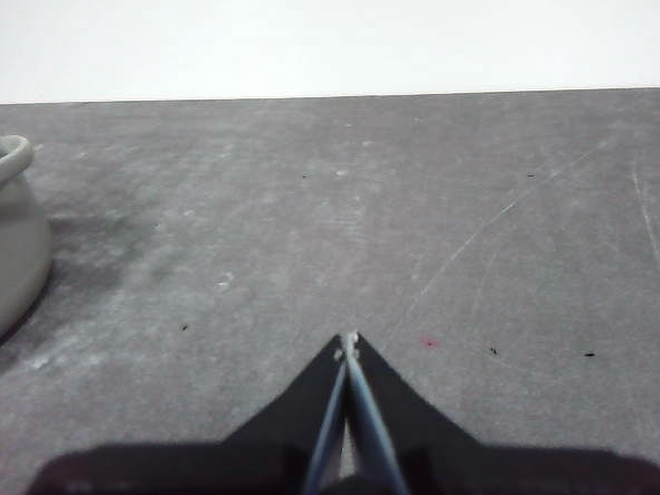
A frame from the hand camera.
Am I right that the pot is closer to the camera than the point at [76, 68], or not? (yes/no)
Yes
Can you tell how far the point at [524, 470] is from the camera? Give it in centimeters. Round it. Write numbers in words.
Five centimetres
